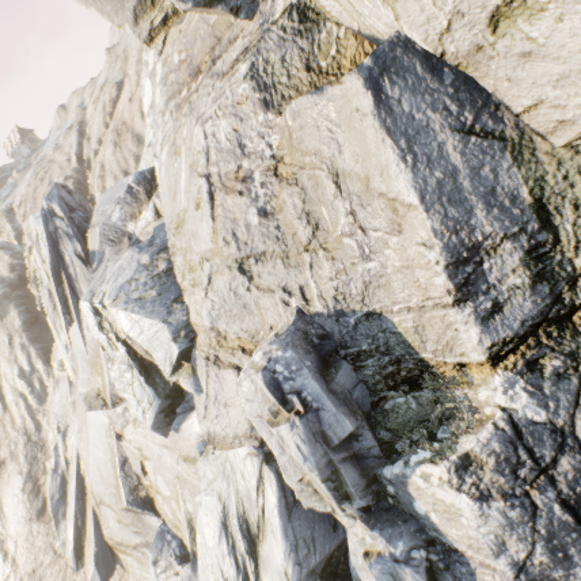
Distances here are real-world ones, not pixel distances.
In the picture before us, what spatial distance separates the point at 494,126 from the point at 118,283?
11479mm

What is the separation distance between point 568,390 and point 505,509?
7.56 ft

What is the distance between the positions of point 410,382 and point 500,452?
203 centimetres

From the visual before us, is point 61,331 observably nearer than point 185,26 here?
No

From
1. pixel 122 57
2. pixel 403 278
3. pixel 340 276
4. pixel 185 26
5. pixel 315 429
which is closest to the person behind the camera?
pixel 403 278

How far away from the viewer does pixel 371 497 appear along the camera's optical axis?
8767 mm

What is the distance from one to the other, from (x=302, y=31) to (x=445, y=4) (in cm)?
336

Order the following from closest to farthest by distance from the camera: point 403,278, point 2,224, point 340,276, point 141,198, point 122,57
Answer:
1. point 403,278
2. point 340,276
3. point 141,198
4. point 122,57
5. point 2,224

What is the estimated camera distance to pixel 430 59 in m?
6.89

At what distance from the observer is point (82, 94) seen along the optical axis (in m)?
52.1

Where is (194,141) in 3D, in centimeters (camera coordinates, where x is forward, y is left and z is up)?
(1105, 240, 372)

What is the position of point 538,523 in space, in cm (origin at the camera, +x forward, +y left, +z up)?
(703, -408, -384)

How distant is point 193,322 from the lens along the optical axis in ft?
40.1

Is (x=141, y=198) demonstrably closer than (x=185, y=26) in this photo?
No

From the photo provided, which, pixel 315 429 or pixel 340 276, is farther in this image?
pixel 340 276

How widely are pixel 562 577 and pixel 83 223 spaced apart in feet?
60.3

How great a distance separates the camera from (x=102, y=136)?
34104 mm

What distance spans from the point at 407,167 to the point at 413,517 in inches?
268

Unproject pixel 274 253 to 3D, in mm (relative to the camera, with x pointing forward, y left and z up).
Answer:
(9856, 352, 830)

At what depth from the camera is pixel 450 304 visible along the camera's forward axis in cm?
719

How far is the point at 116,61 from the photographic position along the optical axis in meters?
40.7

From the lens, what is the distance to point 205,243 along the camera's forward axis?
11088 mm

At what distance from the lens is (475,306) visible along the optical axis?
7.06 m
